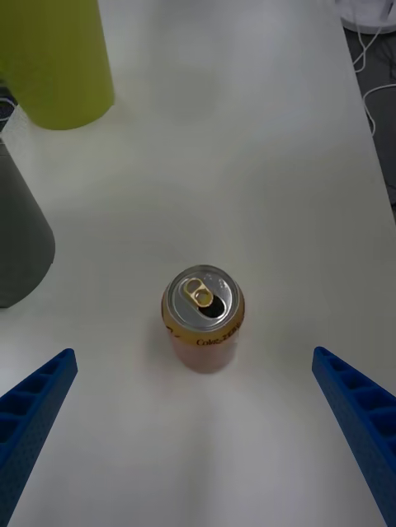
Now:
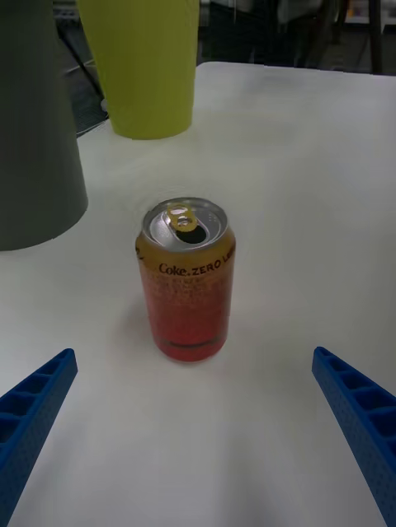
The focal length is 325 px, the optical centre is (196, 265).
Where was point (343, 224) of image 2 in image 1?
[296, 194]
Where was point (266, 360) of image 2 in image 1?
[271, 349]
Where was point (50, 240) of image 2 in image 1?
[35, 287]
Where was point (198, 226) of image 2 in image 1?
[214, 296]
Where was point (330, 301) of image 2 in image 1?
[305, 280]
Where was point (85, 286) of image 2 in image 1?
[95, 327]
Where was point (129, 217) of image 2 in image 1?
[101, 239]
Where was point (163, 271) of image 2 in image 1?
[200, 344]
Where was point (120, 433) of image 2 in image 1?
[184, 447]
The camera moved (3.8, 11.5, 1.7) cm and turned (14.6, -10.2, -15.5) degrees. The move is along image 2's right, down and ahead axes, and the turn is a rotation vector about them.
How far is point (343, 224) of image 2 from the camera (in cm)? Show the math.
Match in image 1: (296, 194)
Lens distortion: small
With the camera's turn undone = (296, 194) rotated by (-14.6, 10.2, 15.5) degrees = (367, 314)
Shift in y = 314 − 224 = 90 px
Pixels from centre = 314 − 265 = 49 px
Depth = (focal length × move down − pixels from centre × move ahead) / shift = (325 × 11.5 − 49 × 1.7) / 90 = (3737.5 − 83.3) / 90 = 3654.2 / 90 = 40.6 cm
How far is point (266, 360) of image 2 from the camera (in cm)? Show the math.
Match in image 1: (271, 349)
Lens distortion: small
With the camera's turn undone = (271, 349) rotated by (-14.6, 10.2, 15.5) degrees = (305, 483)
Shift in y = 483 − 360 = 123 px
Pixels from centre = 483 − 265 = 218 px
Depth = (focal length × move down − pixels from centre × move ahead) / shift = (325 × 11.5 − 218 × 1.7) / 123 = (3737.5 − 370.6) / 123 = 3366.9 / 123 = 27.4 cm
